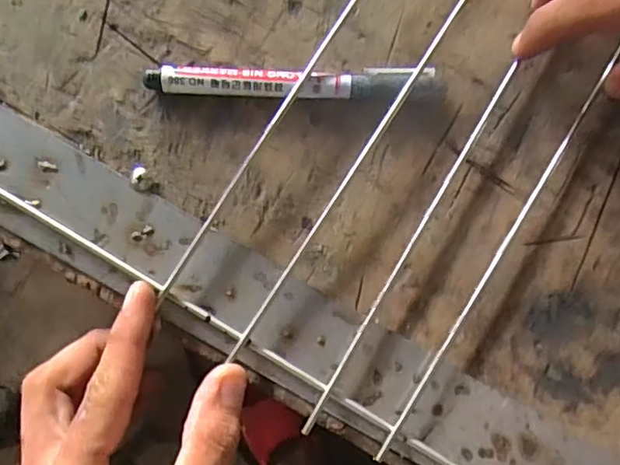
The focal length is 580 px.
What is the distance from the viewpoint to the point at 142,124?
267mm

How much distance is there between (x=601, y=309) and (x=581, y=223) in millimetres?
41

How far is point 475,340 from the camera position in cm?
26.7

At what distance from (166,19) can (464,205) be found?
163 millimetres

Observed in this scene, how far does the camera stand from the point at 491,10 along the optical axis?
0.916 ft

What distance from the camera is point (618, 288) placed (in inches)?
10.68

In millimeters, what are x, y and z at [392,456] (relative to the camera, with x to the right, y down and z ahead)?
(37, 102, 264)

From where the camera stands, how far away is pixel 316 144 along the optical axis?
10.68 inches

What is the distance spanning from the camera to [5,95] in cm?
26.5

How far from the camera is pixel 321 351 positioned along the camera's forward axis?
0.863ft

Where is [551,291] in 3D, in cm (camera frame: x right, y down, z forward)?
(11.2, 2.7, 27.0)

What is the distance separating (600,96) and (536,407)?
0.482 ft

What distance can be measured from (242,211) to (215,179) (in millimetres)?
19

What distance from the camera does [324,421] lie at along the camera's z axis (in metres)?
0.26

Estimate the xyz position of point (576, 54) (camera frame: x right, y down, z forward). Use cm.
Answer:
(12.6, -8.5, 27.7)

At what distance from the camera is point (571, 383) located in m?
0.27

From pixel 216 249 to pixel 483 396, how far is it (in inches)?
5.44

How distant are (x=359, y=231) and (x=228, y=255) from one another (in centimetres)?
6.1
